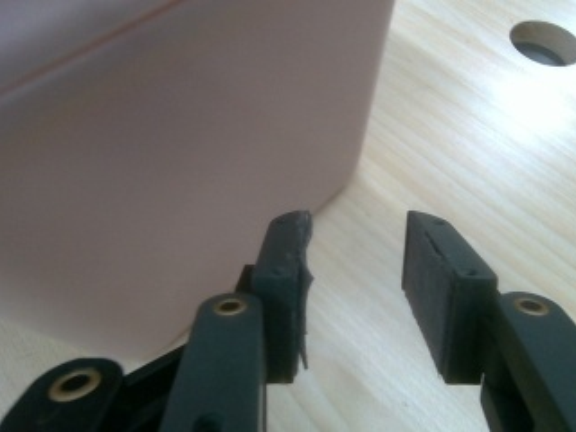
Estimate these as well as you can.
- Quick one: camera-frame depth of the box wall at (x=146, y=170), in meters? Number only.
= 0.102
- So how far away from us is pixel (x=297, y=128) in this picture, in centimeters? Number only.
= 13.7
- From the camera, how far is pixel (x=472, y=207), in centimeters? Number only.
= 19.0
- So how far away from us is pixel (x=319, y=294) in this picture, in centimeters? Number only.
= 17.3
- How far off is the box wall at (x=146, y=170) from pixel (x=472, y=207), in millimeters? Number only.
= 156
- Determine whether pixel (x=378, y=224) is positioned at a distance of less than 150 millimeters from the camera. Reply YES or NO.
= NO
